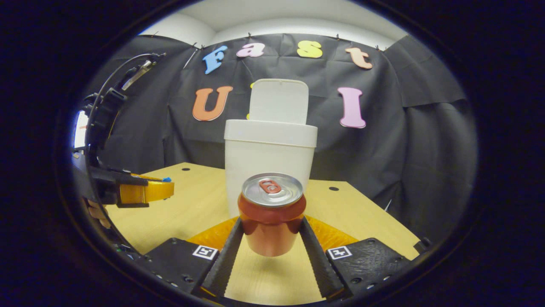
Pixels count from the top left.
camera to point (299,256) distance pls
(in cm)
22.7 cm

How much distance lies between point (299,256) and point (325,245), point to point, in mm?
230 mm

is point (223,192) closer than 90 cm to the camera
yep

